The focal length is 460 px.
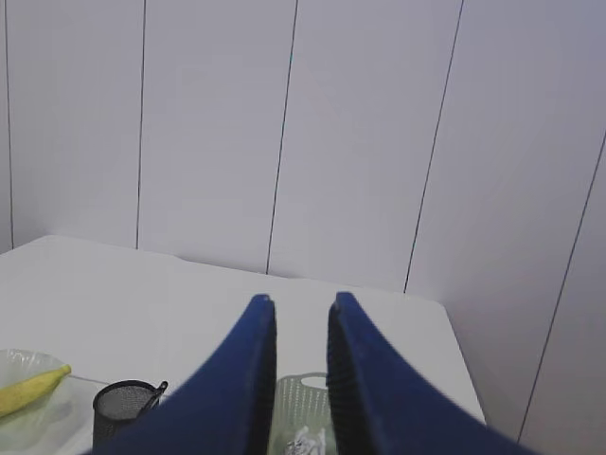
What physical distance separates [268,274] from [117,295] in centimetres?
41.1

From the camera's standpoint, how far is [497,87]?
1.11 m

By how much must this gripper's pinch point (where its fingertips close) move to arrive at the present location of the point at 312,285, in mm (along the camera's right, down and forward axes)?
(25, 188, 1175)

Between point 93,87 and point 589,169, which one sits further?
point 93,87

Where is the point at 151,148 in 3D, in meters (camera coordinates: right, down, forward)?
(-0.425, -0.169, 1.295)

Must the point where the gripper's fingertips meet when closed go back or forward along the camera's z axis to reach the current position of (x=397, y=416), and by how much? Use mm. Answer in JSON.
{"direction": "back", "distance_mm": 53}

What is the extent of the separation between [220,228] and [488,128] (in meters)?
0.76

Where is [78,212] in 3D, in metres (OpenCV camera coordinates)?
(-0.678, 0.011, 1.405)

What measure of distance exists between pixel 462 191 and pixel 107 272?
0.94 metres

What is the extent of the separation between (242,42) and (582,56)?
0.79 m

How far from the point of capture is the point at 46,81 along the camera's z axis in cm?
129.5

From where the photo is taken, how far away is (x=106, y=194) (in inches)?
53.83

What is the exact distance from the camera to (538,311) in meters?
1.24

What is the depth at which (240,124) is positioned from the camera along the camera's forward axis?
122.2 cm

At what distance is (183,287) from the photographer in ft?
3.93

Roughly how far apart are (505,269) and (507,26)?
1.963 ft

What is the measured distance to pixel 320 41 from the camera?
3.706 ft

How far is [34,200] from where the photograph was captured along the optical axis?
1428 millimetres

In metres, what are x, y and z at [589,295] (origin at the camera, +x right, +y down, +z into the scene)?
(0.732, 0.221, 1.205)

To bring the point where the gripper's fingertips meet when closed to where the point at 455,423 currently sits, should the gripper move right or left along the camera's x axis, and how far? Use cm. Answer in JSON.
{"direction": "right", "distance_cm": 2.2}

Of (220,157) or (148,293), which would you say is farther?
(220,157)

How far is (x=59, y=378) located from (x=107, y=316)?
30.6cm

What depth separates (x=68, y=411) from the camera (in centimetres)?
72.9

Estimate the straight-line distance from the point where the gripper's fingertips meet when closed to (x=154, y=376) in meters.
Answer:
0.81
